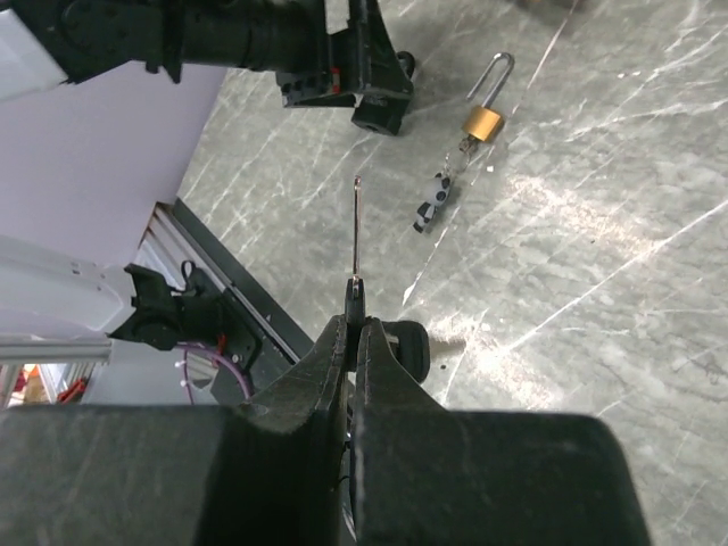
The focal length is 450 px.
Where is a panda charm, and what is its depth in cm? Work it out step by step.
Position in the image: (438, 192)
Opposite edges: (419, 232), (445, 177)
Apparent size = √((445 − 419)² + (232 − 177)²) = 61 px
Actual size ≈ 5.7 cm
Depth = focal length × actual size ÷ apparent size = 450 × 5.7 ÷ 61 = 42.0 cm
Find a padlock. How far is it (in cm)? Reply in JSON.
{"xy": [484, 122], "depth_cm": 40.2}
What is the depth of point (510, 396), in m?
0.367
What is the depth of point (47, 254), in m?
0.435
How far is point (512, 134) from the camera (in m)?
0.397
